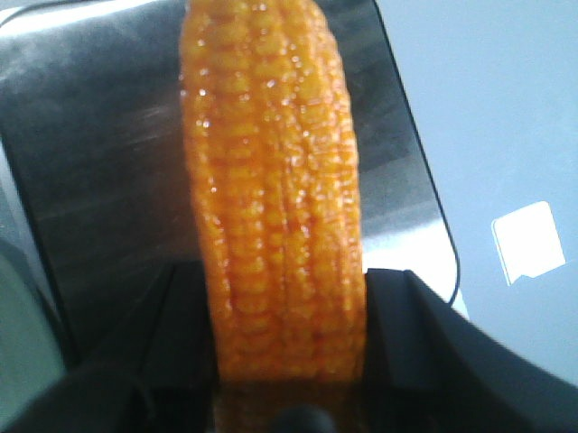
### closer one? the spot at x=416, y=74 / the spot at x=273, y=399
Answer in JSON.
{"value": "spot at x=273, y=399"}

### The spot at x=326, y=38 and the spot at x=481, y=155: how much farther off is the second one, in inches? A rough figure will do. Answer in JSON.
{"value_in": 6}

### From this vantage point, how far off is the spot at x=219, y=38, in inches? A rough figure will do. Answer in JSON.
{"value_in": 4}

### Where along the depth axis is the spot at x=147, y=148, counting from the camera, in inches? A rough figure will do. Answer in JSON.
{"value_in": 5}

### How far is the spot at x=416, y=216 from me, looking through this camera, in inches? A rough figure will do. Answer in JSON.
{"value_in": 7}

